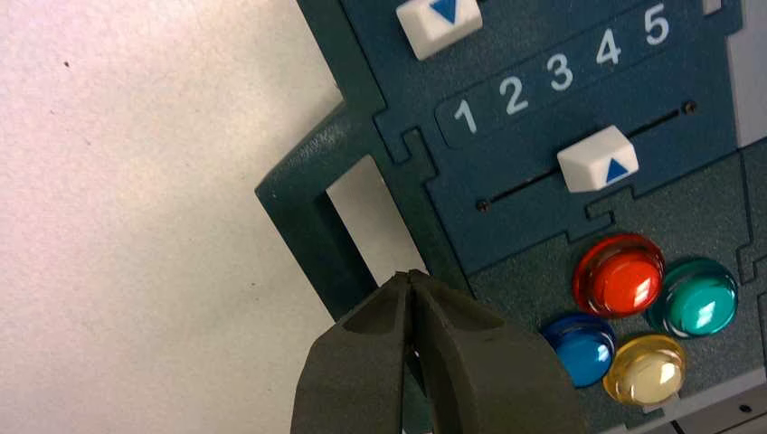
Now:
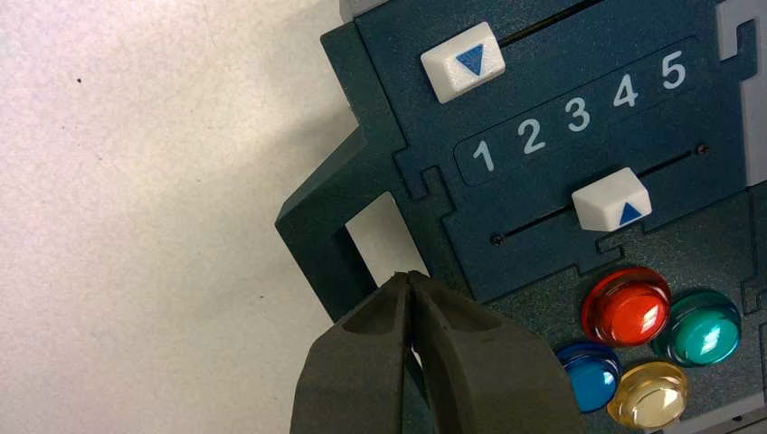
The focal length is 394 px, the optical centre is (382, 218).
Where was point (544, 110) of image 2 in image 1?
[526, 68]
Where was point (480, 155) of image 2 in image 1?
[462, 115]
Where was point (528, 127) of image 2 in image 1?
[510, 86]
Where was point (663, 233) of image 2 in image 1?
[654, 198]
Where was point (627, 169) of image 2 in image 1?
[612, 127]
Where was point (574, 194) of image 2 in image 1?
[560, 154]
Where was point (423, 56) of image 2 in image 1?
[399, 8]
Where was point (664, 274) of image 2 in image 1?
[656, 241]
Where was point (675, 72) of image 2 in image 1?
[658, 27]
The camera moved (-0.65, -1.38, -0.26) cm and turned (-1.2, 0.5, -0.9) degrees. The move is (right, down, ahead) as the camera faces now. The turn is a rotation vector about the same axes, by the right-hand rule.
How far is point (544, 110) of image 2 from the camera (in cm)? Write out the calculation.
Same point in image 1: (526, 68)
Lens distortion: small
Without the rotation = (526, 68) rotated by (1.2, -0.5, 0.9) degrees = (526, 61)
Disparity in y = 61 - 110 = -49 px
Pixels from centre = 61 - 218 = -157 px
Depth = (focal length * move down - pixels from centre * move ahead) / disparity = (394 * (-1.38) - (-157) * (-0.26)) / (-49) = (-543.72 - 40.82) / (-49) = -584.54 / (-49) = 11.9 cm
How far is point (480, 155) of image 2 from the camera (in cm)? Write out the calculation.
Same point in image 1: (462, 115)
Lens distortion: small
Without the rotation = (462, 115) rotated by (1.2, -0.5, 0.9) degrees = (461, 108)
Disparity in y = 108 - 155 = -47 px
Pixels from centre = 108 - 218 = -110 px
Depth = (focal length * move down - pixels from centre * move ahead) / disparity = (394 * (-1.38) - (-110) * (-0.26)) / (-47) = (-543.72 - 28.6) / (-47) = -572.32 / (-47) = 12.2 cm
